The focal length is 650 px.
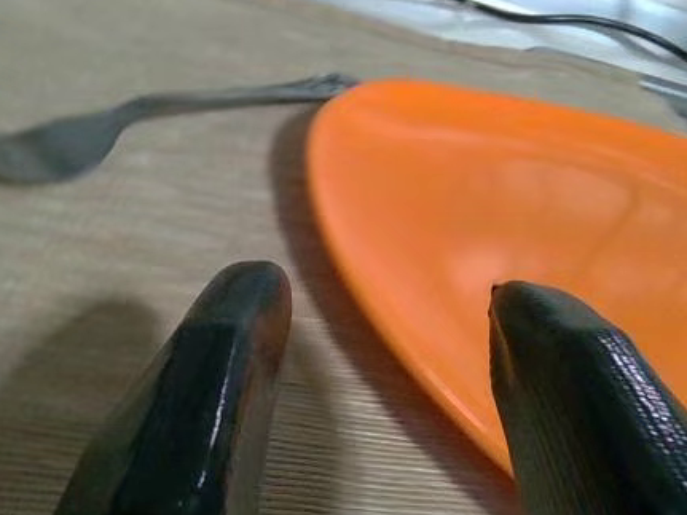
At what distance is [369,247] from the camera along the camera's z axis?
0.164 meters

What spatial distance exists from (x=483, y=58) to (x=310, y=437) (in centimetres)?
27.7

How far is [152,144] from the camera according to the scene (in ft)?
0.617

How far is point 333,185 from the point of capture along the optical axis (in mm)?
180

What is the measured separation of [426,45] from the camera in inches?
13.36

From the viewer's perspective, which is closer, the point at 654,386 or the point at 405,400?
the point at 654,386

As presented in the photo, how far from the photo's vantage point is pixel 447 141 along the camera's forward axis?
0.231 metres

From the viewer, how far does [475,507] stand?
0.118 meters

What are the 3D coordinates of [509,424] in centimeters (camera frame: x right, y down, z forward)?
(2.4, 2.4, 9.4)

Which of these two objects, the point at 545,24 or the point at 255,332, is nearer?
the point at 255,332

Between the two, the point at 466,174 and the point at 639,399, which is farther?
the point at 466,174

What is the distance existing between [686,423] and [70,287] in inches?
4.50

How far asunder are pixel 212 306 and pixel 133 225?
80 mm

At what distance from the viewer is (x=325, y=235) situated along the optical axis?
0.159 m

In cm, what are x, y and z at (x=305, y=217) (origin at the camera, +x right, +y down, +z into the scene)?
(-1.0, -1.1, 17.8)

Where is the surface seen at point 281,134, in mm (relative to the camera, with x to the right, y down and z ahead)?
(-21, -41, 215)

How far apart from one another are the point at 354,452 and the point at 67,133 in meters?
0.122

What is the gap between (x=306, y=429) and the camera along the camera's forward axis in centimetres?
12.2

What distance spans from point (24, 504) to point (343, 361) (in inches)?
2.55

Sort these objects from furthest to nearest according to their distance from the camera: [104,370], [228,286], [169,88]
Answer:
[169,88] → [104,370] → [228,286]

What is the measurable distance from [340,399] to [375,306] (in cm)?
2.2

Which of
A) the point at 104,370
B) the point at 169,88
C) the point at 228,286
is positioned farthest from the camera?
the point at 169,88

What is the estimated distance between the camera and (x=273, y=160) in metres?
0.200
